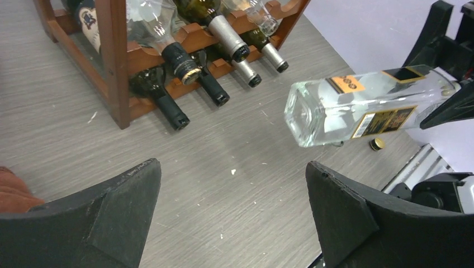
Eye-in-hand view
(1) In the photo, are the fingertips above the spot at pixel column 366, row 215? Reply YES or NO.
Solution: YES.
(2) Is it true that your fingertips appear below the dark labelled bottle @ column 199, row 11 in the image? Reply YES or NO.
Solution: YES.
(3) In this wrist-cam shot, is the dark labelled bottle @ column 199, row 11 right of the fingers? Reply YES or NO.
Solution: NO
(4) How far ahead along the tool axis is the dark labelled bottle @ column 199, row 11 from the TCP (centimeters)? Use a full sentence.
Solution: The approach-axis offset between the TCP and the dark labelled bottle @ column 199, row 11 is 28.0 centimeters.
